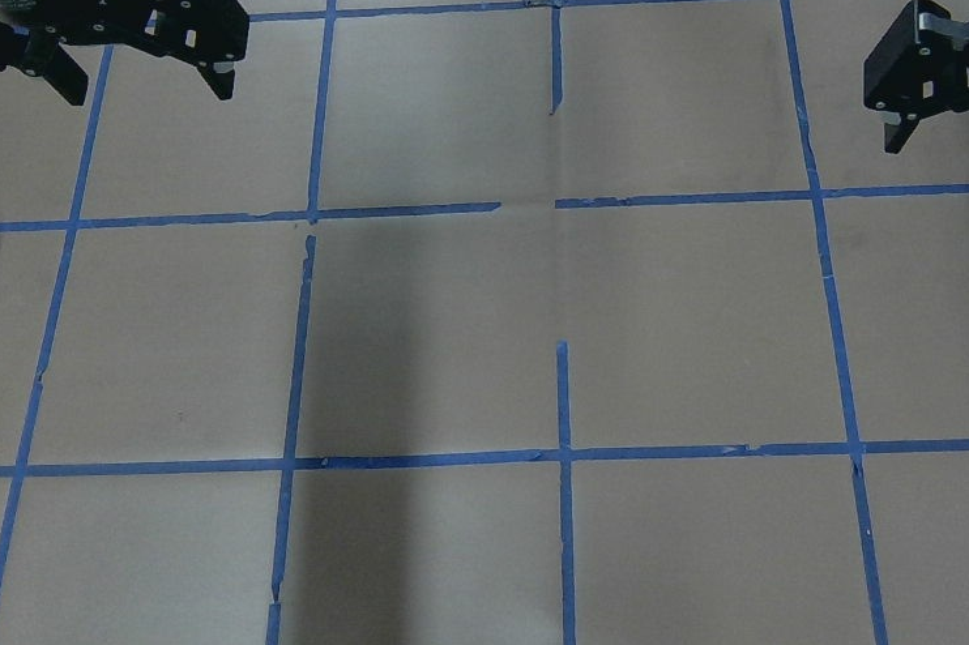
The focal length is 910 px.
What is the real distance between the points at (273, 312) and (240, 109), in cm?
23.0
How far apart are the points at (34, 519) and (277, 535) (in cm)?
21.5
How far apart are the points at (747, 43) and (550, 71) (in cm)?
20.7
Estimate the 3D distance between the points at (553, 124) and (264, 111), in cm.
30.1
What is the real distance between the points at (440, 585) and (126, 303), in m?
0.40
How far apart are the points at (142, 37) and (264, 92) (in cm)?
48.0
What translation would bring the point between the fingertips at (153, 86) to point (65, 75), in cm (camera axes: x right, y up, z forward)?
-4.5, 0.5, -1.7
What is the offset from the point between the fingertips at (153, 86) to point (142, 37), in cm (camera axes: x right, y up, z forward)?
2.7, 1.5, -7.7
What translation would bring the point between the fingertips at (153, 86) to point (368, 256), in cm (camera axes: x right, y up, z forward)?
7.3, -11.7, 31.3
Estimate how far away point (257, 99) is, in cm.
95.3
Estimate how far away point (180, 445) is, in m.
0.81
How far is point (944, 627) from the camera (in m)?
0.72
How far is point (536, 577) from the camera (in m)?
0.74
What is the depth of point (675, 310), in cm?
83.3
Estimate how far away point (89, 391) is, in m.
0.83
